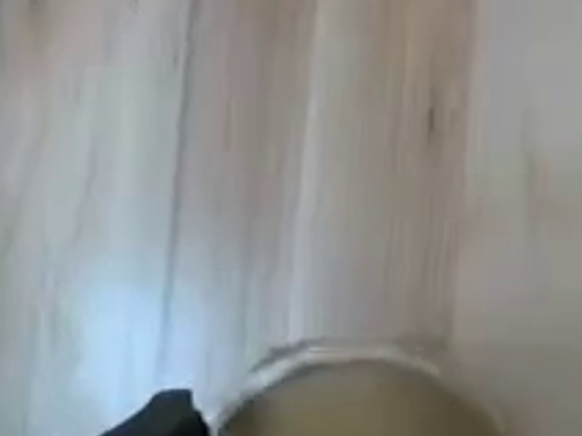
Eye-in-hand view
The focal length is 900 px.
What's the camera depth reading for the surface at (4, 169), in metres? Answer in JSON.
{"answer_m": 0.256}
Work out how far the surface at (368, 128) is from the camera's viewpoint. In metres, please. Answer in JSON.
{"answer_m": 0.250}
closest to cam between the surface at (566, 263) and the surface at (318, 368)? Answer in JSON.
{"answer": "surface at (318, 368)"}
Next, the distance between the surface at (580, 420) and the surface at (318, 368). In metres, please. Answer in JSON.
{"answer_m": 0.120}
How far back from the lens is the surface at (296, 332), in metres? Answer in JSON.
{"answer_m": 0.244}
